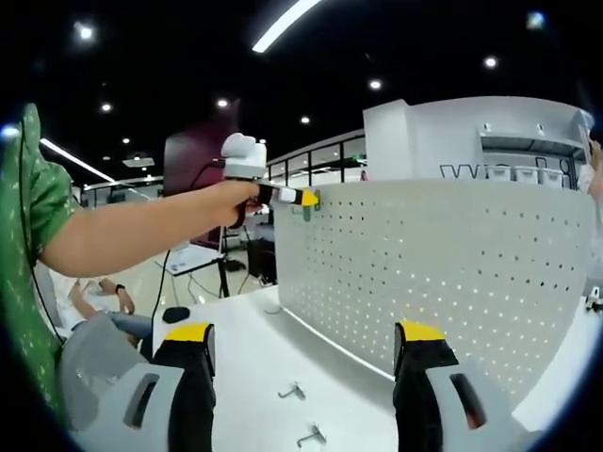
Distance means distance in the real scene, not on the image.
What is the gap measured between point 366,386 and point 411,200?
34.4 cm

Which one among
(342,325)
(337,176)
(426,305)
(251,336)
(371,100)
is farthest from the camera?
(337,176)

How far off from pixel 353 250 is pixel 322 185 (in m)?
0.14

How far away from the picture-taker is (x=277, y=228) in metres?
0.57

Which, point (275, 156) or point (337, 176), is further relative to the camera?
point (275, 156)

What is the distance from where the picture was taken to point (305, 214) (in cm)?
45.6

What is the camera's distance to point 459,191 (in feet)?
0.63

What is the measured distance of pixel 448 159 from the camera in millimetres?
1957

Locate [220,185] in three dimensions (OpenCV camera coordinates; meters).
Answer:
(-0.127, -0.071, 0.273)

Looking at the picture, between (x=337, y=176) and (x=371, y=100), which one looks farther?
(x=337, y=176)

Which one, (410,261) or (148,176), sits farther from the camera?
(148,176)

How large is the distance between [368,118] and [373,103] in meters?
0.56

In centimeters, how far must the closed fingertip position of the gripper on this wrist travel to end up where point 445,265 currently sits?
20.1

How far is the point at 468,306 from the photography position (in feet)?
0.61

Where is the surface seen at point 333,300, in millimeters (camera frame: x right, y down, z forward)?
(61, 148, 414)

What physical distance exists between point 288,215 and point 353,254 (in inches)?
8.96

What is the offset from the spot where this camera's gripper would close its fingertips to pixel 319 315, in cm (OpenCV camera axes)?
(2.5, 14.8, 33.1)

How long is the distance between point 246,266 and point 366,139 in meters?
2.93

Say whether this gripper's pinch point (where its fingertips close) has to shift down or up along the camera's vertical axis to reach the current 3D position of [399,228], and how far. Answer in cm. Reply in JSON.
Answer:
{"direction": "up", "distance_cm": 6.3}

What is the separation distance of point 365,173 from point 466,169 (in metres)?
1.46

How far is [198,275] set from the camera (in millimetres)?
3031

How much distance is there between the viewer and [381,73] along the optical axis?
204.7 cm

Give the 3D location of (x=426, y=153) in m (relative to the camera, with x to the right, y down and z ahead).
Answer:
(1.648, -1.077, 2.187)

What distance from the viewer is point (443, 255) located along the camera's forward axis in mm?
221

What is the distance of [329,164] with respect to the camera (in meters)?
4.32

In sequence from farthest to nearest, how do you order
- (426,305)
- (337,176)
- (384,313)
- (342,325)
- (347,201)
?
1. (337,176)
2. (342,325)
3. (347,201)
4. (384,313)
5. (426,305)

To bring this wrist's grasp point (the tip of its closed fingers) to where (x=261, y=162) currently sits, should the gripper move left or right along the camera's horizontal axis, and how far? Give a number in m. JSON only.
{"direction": "left", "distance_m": 0.080}
